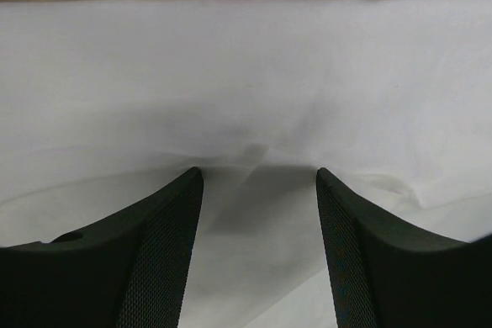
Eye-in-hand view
<question>Looking at the gripper, is the white cloth near <408, 95> off to its left or its right?</question>
<answer>right</answer>
<question>How far ahead along the tool axis is the white cloth near <408, 95> from the TCP (mm)?</question>
<answer>49</answer>
